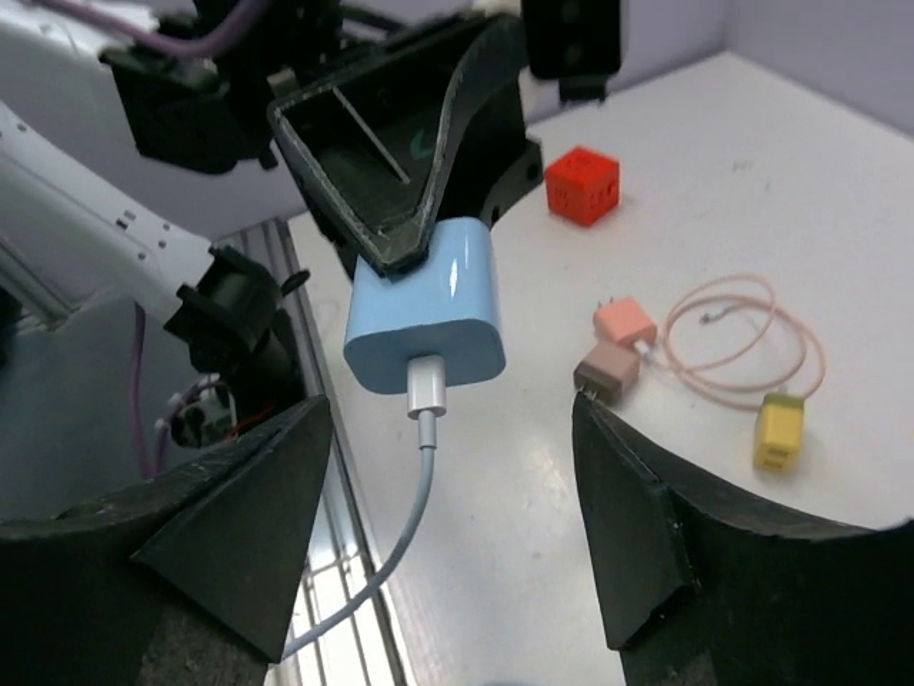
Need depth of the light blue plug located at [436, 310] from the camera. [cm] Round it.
15 centimetres
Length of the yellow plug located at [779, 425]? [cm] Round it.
6 centimetres
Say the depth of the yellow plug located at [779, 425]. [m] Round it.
0.40 metres
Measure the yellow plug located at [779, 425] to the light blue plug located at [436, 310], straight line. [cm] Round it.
34 centimetres
